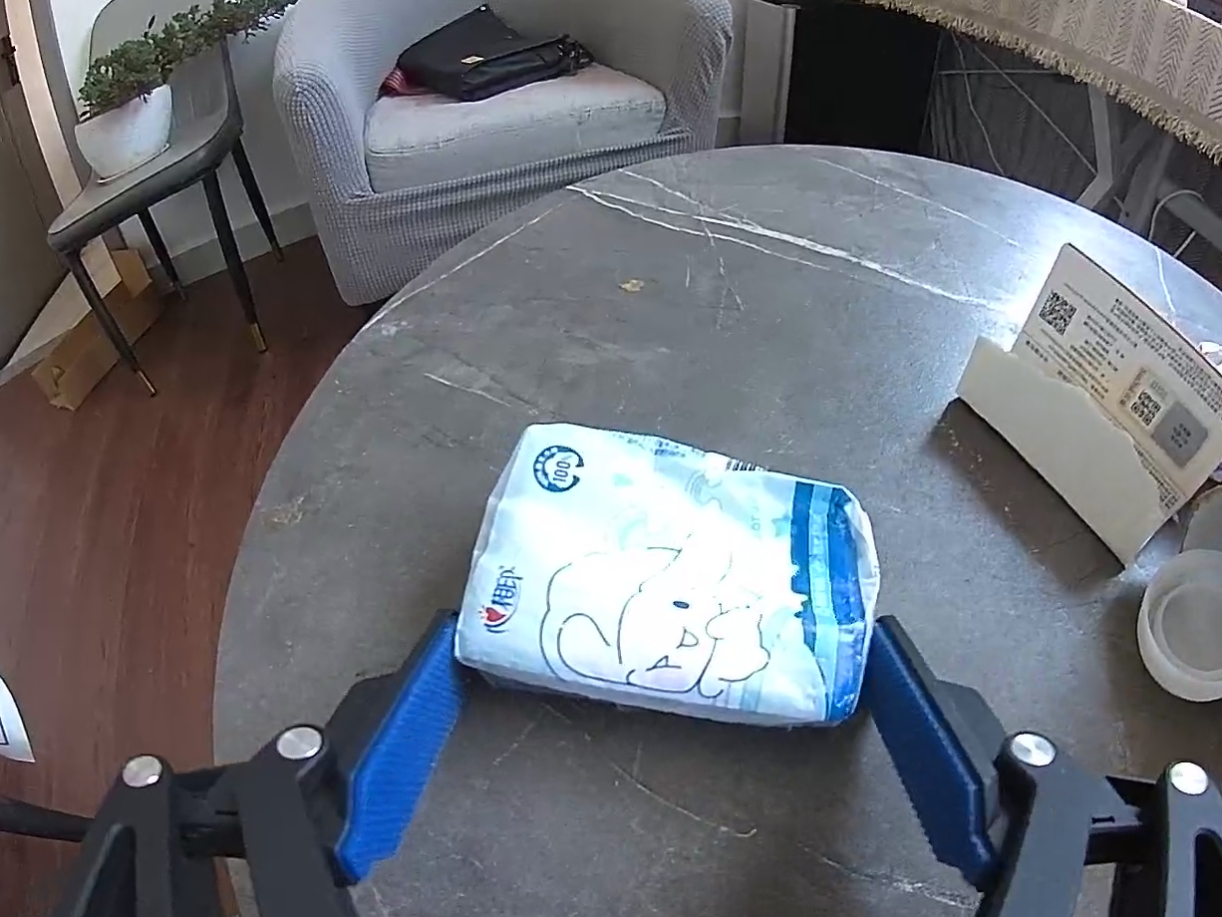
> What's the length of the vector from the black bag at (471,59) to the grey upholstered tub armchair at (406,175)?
0.307 m.
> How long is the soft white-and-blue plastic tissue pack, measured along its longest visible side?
0.075 m.
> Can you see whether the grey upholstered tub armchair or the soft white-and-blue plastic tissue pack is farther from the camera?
The grey upholstered tub armchair.
